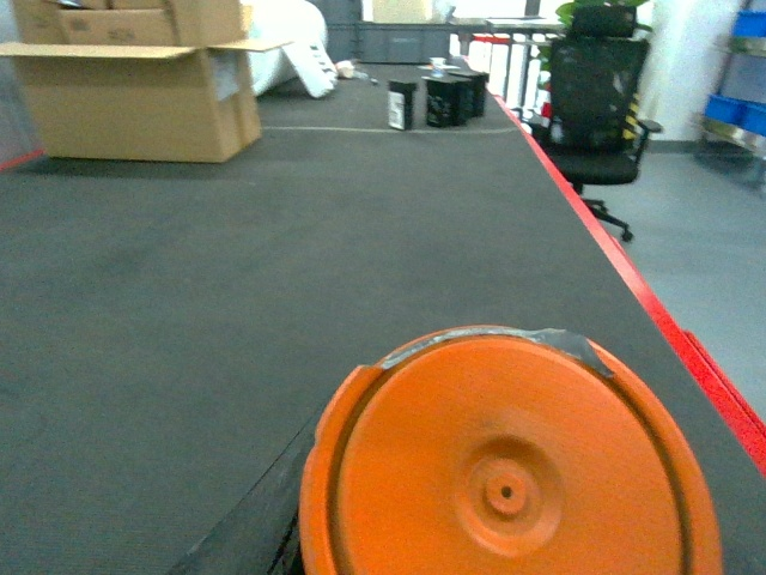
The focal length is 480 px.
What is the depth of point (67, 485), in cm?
39.0
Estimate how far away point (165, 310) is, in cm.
60.9
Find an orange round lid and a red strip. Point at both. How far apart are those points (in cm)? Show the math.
Orange round lid: at (493, 449), depth: about 6.9 cm
Red strip: at (737, 413), depth: about 46.3 cm
Difference across the image: about 33.1 cm
Depth difference = 46.3 - 6.9 = 39.4 cm
Total distance = sqrt(difference across the image^2 + depth difference^2) = sqrt(33.1^2 + 39.4^2) = 51.5 cm
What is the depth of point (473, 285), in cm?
66.6
